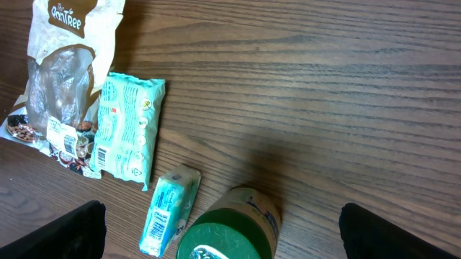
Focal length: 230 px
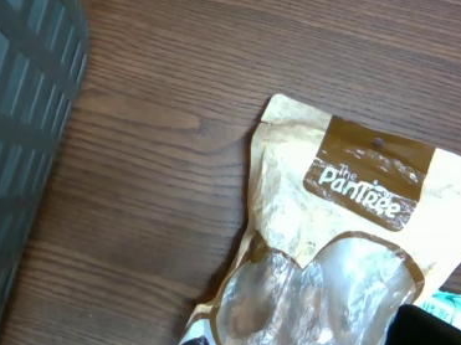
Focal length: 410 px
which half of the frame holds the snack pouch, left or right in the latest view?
Right.
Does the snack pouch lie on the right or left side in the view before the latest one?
Left.
